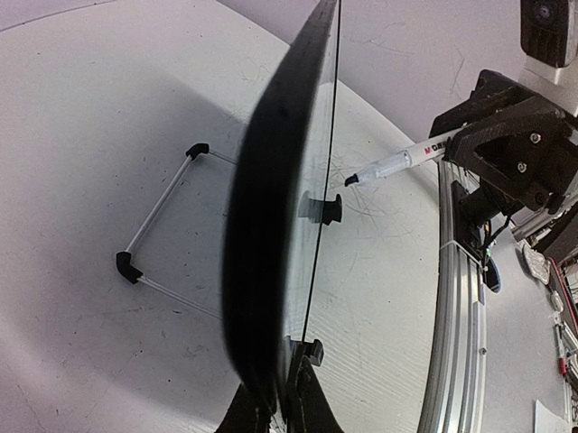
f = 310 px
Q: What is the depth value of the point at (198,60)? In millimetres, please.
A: Roughly 415 millimetres from the viewpoint.
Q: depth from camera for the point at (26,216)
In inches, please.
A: Around 7.2 inches.
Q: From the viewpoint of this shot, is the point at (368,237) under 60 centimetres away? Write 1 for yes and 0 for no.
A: 1
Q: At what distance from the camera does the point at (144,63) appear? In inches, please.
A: Approximately 13.9 inches.
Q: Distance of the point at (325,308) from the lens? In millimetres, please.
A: Close to 279 millimetres.
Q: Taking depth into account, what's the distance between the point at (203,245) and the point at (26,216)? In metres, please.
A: My estimate is 0.153 metres.
